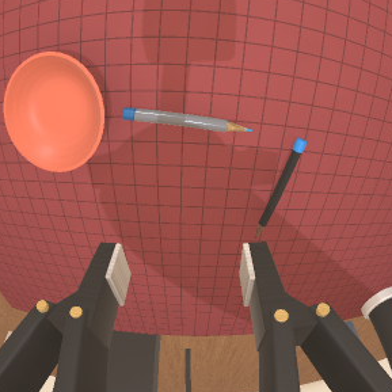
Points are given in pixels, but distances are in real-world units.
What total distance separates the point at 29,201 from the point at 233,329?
1.205 feet

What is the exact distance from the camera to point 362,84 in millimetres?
170

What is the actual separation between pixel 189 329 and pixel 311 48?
1.387ft

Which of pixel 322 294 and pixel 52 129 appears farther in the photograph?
pixel 322 294

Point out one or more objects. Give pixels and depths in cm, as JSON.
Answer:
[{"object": "pen", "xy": [181, 120], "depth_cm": 18.4}, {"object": "bowl", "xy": [53, 112], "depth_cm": 18.2}, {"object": "pencil", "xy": [281, 183], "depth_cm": 21.6}]

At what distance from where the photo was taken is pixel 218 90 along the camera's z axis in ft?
0.592

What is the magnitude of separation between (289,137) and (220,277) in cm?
19.0

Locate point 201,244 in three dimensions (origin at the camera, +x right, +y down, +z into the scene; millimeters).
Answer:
(6, 54, 268)

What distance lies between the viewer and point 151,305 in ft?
1.105

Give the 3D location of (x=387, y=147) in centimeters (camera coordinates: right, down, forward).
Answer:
(20.2, -5.1, 20.1)

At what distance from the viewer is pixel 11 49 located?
151 millimetres

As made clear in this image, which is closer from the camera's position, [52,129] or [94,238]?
[52,129]

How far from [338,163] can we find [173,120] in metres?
0.164

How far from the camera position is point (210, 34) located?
15.6 centimetres

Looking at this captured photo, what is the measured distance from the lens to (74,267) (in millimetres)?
295

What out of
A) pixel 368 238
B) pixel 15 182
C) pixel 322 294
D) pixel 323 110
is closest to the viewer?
pixel 323 110

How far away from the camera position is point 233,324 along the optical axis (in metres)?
0.372

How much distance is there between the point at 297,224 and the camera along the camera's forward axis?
10.00 inches
